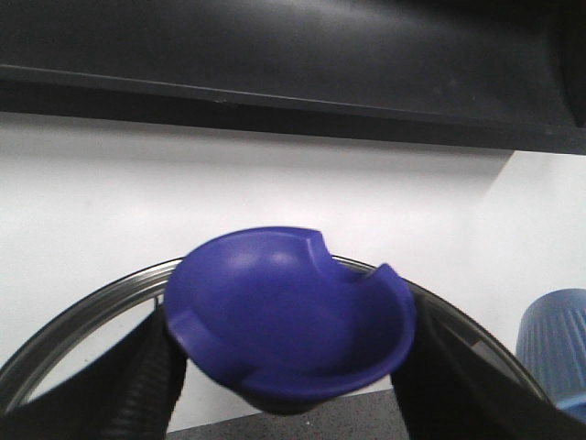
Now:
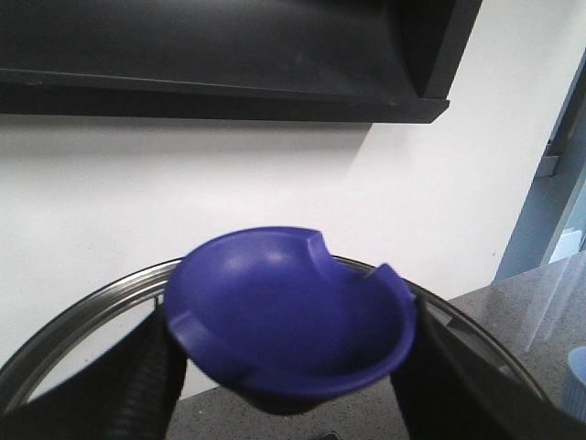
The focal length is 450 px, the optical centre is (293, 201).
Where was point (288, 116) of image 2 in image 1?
[435, 140]
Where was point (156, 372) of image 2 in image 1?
on the gripper
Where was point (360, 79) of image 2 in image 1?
[514, 105]
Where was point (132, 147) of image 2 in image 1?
[278, 160]
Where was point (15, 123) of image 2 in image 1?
[187, 133]
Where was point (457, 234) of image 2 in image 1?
out of view
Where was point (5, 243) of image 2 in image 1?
[165, 238]
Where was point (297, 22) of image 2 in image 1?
[453, 46]
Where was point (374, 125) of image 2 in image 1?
[516, 152]
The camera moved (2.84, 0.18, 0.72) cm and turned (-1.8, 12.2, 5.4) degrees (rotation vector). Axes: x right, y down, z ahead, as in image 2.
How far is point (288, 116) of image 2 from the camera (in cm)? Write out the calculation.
Same point in image 1: (435, 140)
Lens distortion: small
Corrected for the turn = (435, 140) rotated by (1.8, -12.2, -5.4) degrees = (329, 120)
Shift in x = 329 - 288 = 41 px
Pixels from centre = 329 - 293 = 36 px
Depth = (focal length × move right - pixels from centre × move ahead) / shift = (450 × 2.84 - 36 × 0.72) / 41 = (1278 - 25.92) / 41 = 1252.08 / 41 = 30.5 cm
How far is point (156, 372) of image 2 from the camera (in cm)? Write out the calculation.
Same point in image 1: it moves with the camera, so can't triangulate
Depth ≈ 10.5 cm
